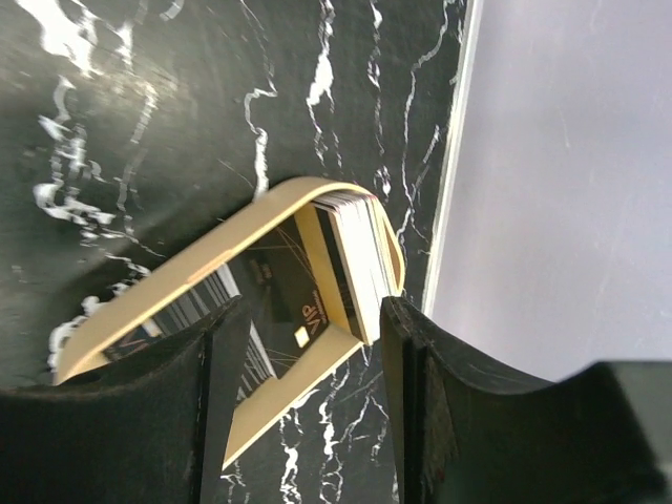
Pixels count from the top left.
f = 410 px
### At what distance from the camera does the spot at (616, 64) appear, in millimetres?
249 millimetres

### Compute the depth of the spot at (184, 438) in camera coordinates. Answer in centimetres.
8.2 centimetres

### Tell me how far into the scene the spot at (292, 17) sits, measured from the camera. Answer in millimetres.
217 millimetres

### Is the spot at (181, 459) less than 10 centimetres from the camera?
Yes

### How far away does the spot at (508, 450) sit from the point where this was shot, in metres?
0.048 metres

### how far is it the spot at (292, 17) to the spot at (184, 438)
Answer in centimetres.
21.1 centimetres

